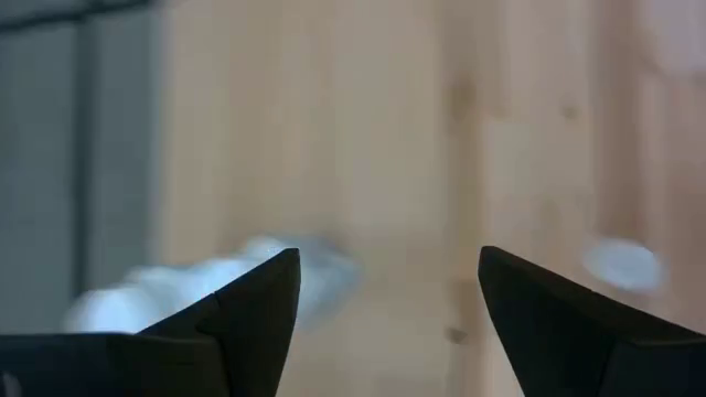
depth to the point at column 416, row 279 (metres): 0.35
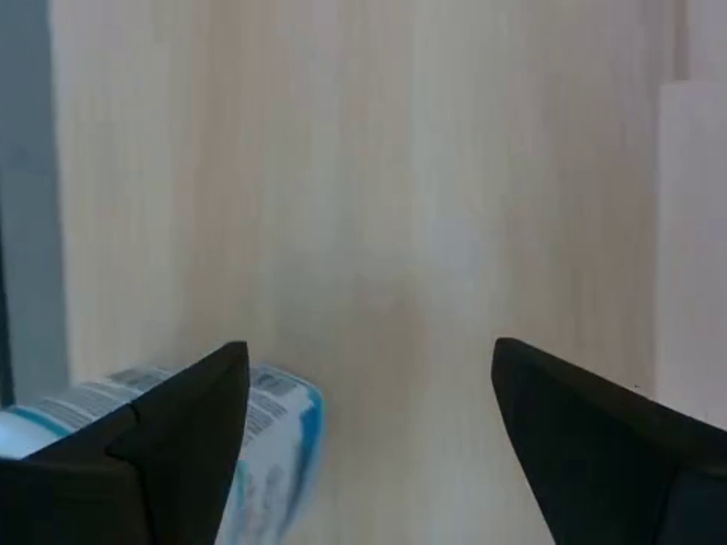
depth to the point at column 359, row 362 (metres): 0.15
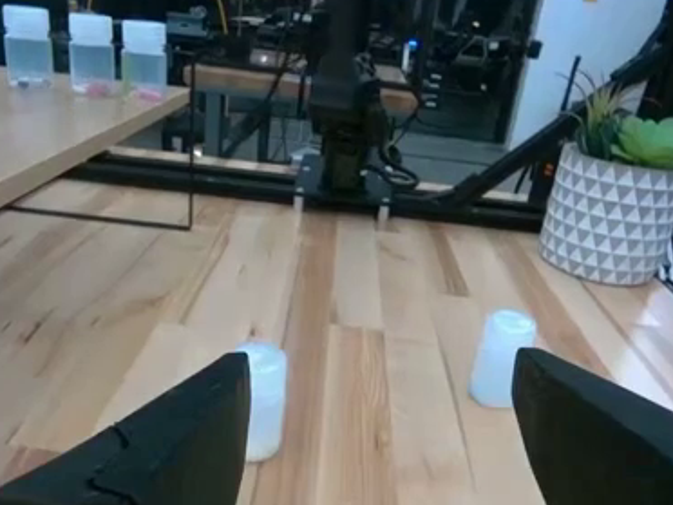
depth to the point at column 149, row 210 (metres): 0.67
